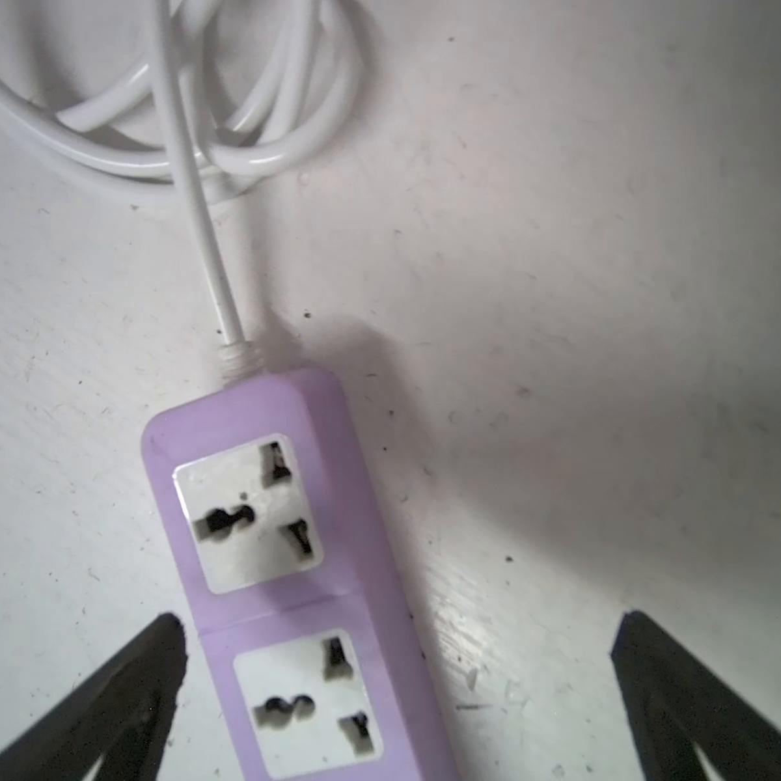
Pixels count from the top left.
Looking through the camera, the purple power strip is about 11.2 centimetres away.
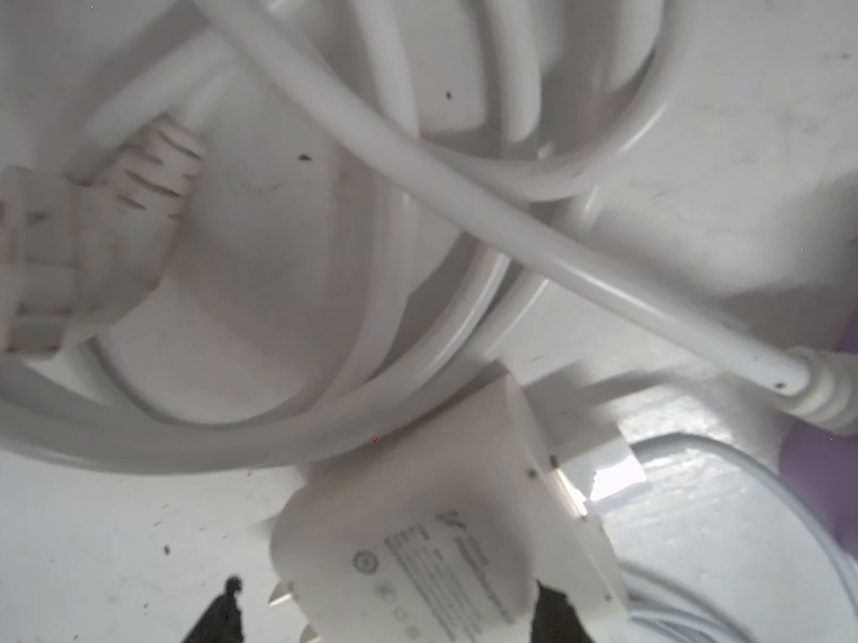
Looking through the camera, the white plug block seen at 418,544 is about 10.3 centimetres away.
